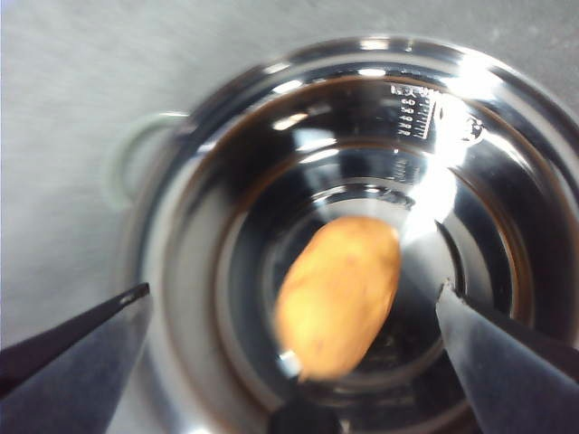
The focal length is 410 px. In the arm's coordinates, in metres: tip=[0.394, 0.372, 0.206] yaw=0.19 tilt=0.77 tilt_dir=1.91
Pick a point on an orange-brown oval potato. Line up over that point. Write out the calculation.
Orange-brown oval potato: at (339, 291)
Going straight down, the gripper lands at: (317, 325)
Offset right in the image ≈ 0.011 m
Offset up in the image ≈ 0.016 m
Image right, in the arm's axes = (cos(yaw), sin(yaw)) = (cos(0.19), sin(0.19)) = (0.982, 0.189)
Image up, in the arm's axes = (-sin(yaw), cos(yaw)) = (-0.189, 0.982)
Move = offset right * image right + offset up * image up = 0.011 * (0.982, 0.189) + 0.016 * (-0.189, 0.982) = (0.008, 0.018) m
Target = tip + move = (0.394, 0.372) + (0.008, 0.018) = (0.402, 0.390) m
Distance to move = sqrt(0.008^2 + 0.018^2) = 0.01970 m
Lined up before moving (within 0.02 m)? 0.01970 < 0.02, so yes
